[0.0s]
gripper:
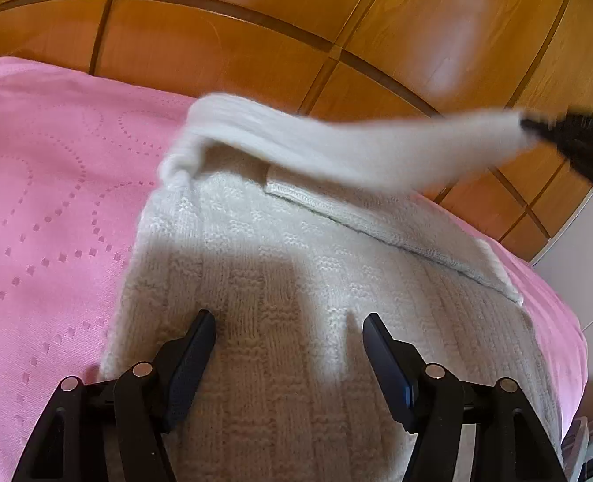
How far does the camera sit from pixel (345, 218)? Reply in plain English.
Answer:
Its depth is about 21.3 cm.
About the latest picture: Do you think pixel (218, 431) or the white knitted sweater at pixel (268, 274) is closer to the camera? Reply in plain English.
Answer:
Pixel (218, 431) is the nearer one.
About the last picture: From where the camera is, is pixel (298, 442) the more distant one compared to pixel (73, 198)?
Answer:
No
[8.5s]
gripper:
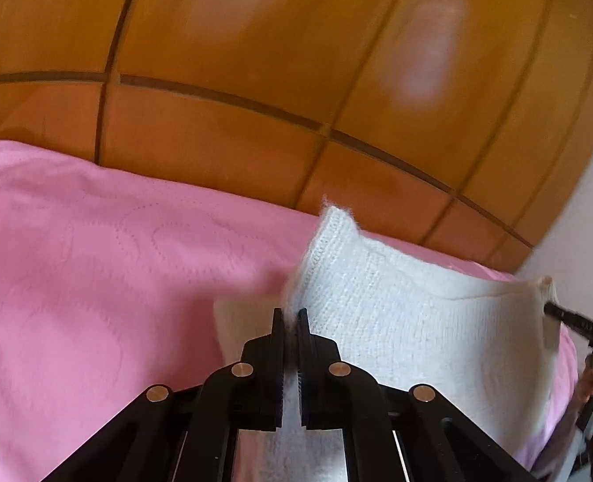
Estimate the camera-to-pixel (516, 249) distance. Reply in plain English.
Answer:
Looks like 78.1 cm.
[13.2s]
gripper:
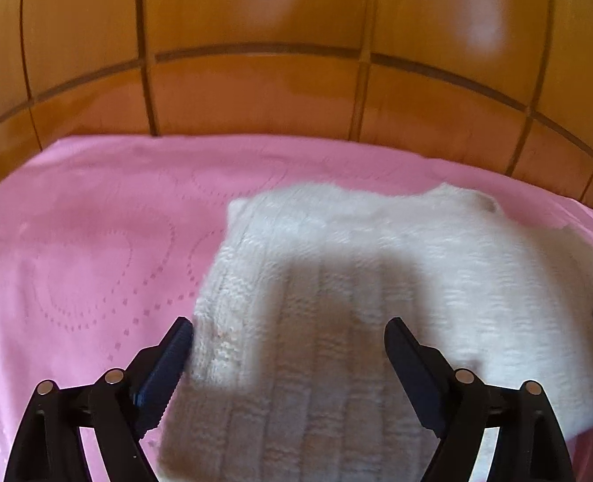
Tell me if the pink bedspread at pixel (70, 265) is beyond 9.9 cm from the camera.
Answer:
Yes
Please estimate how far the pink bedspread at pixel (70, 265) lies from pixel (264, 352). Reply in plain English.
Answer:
Somewhere around 18.8 cm.
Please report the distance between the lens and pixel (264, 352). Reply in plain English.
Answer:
It's 11.2 cm away.
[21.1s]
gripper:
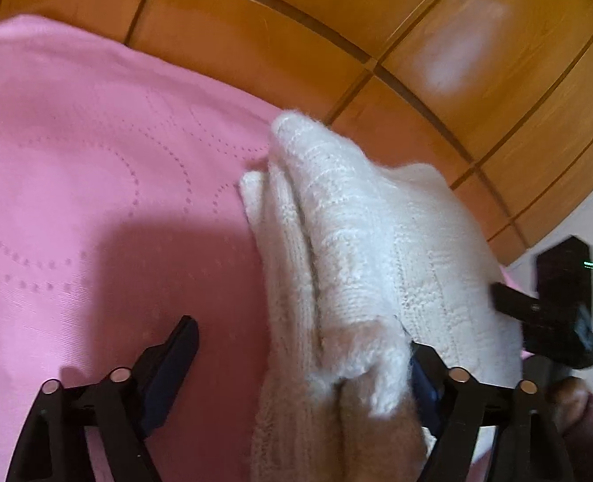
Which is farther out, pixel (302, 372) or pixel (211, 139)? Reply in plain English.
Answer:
Pixel (211, 139), I'd say.
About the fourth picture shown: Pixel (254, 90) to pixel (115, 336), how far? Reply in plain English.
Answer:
Approximately 40.0 cm.
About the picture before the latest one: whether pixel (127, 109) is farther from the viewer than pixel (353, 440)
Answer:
Yes
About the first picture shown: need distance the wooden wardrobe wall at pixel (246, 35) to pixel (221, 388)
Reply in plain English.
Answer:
Estimated: 41.6 cm.
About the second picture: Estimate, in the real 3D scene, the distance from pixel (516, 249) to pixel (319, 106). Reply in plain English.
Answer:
Around 91.9 cm.
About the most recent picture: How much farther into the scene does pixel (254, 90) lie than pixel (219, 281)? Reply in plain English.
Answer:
It's 24.8 cm farther away.
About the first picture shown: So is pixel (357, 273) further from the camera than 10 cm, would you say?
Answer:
Yes
